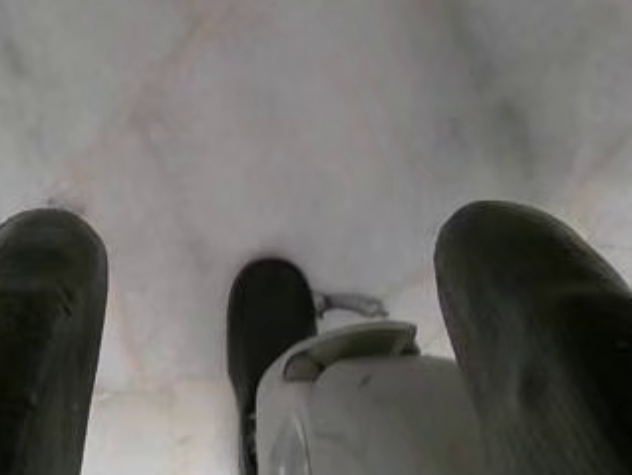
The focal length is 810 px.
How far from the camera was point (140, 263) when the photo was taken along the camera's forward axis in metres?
0.635

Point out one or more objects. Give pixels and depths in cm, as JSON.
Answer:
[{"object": "pale marble floor", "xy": [173, 32], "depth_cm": 62.7}]

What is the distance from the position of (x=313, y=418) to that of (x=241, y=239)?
0.336 m

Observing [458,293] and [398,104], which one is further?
[398,104]

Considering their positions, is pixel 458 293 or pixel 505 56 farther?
pixel 505 56

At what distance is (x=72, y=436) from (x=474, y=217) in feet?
0.183

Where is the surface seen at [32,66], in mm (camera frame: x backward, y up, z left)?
(-617, 135, 223)

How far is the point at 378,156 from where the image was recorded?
2.139 feet

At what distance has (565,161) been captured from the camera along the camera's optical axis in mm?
673

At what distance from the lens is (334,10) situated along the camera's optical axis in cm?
64.2

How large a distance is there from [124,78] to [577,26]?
1.188 ft

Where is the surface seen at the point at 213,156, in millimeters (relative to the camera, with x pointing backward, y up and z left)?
(-636, 64, 82)

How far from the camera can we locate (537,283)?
0.085 metres

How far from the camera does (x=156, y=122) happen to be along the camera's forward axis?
0.630m

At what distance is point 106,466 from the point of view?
2.098ft

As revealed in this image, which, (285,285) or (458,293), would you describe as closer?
(458,293)

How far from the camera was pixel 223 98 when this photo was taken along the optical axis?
63.4 centimetres
